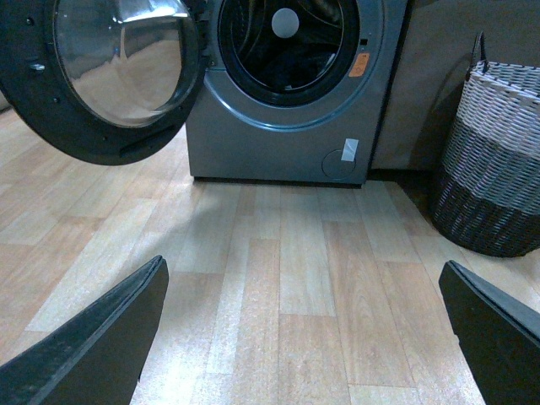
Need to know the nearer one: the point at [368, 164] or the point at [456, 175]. point at [456, 175]
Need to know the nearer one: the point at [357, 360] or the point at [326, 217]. point at [357, 360]
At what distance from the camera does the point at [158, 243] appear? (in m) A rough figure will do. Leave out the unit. 0.91
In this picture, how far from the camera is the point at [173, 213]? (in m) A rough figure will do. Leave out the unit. 1.02
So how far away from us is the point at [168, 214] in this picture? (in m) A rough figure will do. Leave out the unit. 1.02
